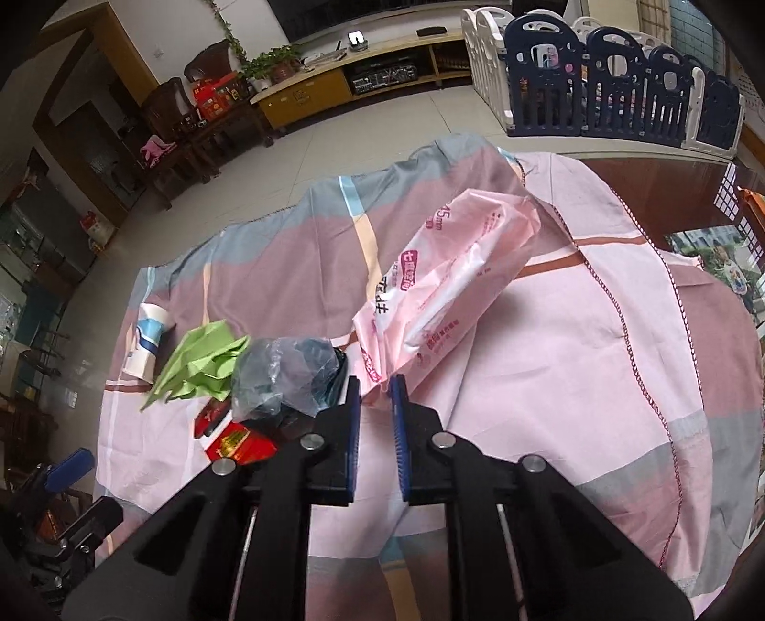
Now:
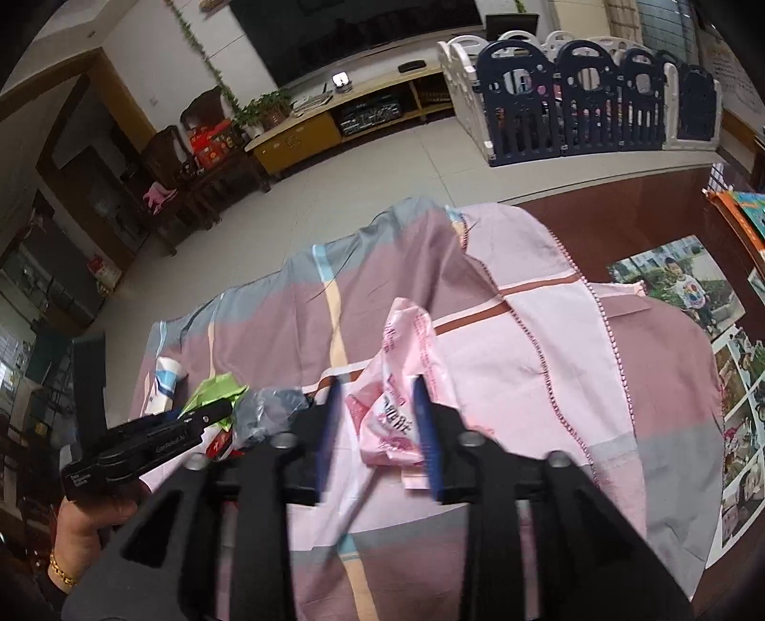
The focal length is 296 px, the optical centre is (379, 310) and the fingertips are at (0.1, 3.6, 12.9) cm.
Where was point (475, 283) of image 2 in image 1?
[547, 227]
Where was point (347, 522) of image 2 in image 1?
[395, 523]
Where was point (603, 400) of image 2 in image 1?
[679, 373]
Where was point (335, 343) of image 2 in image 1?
[373, 284]
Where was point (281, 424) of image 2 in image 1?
[303, 388]
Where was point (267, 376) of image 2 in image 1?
[278, 324]
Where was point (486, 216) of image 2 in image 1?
[544, 163]
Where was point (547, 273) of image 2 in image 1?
[614, 231]
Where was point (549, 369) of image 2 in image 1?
[629, 333]
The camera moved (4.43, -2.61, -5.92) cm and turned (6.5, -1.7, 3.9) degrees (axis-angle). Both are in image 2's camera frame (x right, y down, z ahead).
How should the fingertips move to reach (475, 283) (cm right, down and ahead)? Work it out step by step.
Match in image 1: (547, 227)
Lens distortion: too large to triangulate
Estimated depth ≈ 26.2 cm
Right of the camera ≈ 8.9 cm
Down from the camera ≈ -2.5 cm
Offset = (right, down, depth) − fingertips = (8.9, -2.5, 26.2) − (0.1, 3.6, 12.9) = (8.8, -6.1, 13.3) cm
Between the fingers? no
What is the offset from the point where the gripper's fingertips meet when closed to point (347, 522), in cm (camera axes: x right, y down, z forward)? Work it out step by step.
Match in image 1: (395, 523)
Lens distortion: too large to triangulate
Estimated depth ≈ 17.4 cm
Right of the camera ≈ -2.3 cm
Down from the camera ≈ 15.5 cm
Offset = (right, down, depth) − fingertips = (-2.3, 15.5, 17.4) − (0.1, 3.6, 12.9) = (-2.4, 11.9, 4.5) cm
Between the fingers? no
